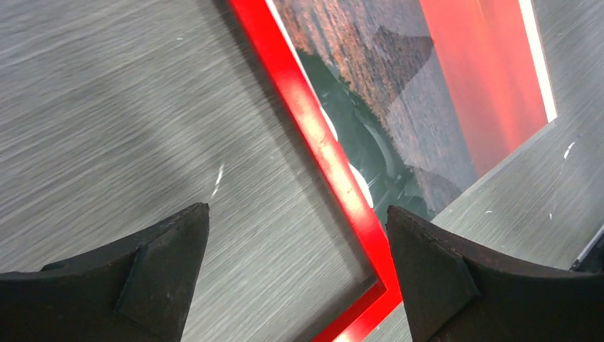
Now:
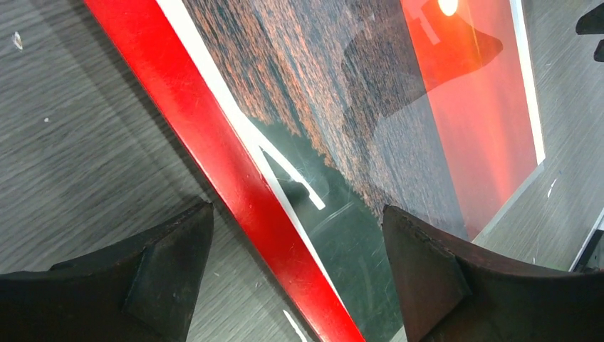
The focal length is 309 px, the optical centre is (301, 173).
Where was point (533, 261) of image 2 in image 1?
[550, 217]
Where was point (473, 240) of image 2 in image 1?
[481, 178]
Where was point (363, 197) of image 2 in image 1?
[380, 118]
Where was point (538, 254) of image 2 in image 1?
[555, 210]
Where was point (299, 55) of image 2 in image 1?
[332, 8]
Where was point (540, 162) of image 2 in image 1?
[551, 120]
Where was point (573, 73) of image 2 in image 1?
[590, 43]
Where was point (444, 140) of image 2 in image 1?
[451, 86]
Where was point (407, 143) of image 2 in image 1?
[417, 83]
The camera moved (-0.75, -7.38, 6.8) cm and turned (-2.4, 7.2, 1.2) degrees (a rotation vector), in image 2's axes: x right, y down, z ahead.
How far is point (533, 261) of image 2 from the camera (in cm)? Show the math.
Match in image 1: (550, 217)
Lens distortion: small
With the camera's turn undone = (550, 217) rotated by (2.4, -7.2, -1.2) degrees = (491, 196)
Shift in y = 196 − 261 = -65 px
Pixels from centre = 196 − 173 = 23 px
Depth = (focal length × move down − pixels from centre × move ahead) ÷ shift = (309 × (-7.38) − 23 × 6.8) ÷ (-65) = (-2280.42 − 156.4) ÷ (-65) = -2436.82 ÷ (-65) = 37.5 cm
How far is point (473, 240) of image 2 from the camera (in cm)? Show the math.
Match in image 1: (481, 178)
Lens distortion: small
With the camera's turn undone = (481, 178) rotated by (2.4, -7.2, -1.2) degrees = (432, 162)
Shift in y = 162 − 240 = -78 px
Pixels from centre = 162 − 173 = -11 px
Depth = (focal length × move down − pixels from centre × move ahead) ÷ shift = (309 × (-7.38) − (-11) × 6.8) ÷ (-78) = (-2280.42 − (-74.8)) ÷ (-78) = -2205.62 ÷ (-78) = 28.3 cm
